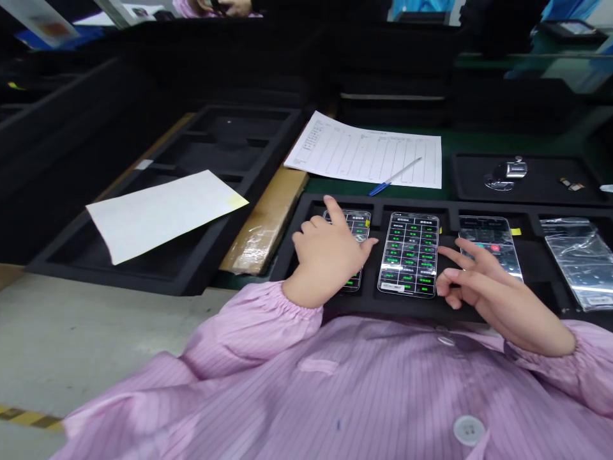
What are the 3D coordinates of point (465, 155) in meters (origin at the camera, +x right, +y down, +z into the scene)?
(0.298, -0.189, 0.321)

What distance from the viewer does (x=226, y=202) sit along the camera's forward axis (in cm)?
34.2

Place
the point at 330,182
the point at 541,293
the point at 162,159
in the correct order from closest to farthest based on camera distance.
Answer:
the point at 541,293 < the point at 330,182 < the point at 162,159

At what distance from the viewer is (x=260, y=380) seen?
0.18 m

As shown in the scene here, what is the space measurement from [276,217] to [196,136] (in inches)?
11.65

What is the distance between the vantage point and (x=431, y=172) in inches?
13.57

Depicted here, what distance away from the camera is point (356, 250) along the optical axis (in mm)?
236

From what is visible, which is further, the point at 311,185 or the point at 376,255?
the point at 311,185

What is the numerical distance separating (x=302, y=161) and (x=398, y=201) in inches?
8.24

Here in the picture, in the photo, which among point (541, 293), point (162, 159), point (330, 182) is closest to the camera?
point (541, 293)

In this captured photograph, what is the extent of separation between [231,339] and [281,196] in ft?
0.89

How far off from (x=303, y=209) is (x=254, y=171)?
120 mm

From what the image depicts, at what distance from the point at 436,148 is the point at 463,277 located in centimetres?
38.6

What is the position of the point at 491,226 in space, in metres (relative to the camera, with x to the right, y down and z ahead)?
(0.273, -0.008, 0.243)

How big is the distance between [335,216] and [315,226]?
3.1 cm

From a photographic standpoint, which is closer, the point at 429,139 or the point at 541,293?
the point at 541,293

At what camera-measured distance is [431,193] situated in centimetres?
32.3

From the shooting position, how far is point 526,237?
0.731 ft

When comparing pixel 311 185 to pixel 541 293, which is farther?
pixel 311 185

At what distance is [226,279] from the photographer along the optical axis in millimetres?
339

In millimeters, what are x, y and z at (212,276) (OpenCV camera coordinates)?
(-124, 86, 328)

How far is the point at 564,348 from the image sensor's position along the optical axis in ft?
0.36

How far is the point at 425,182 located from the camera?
33.5 cm
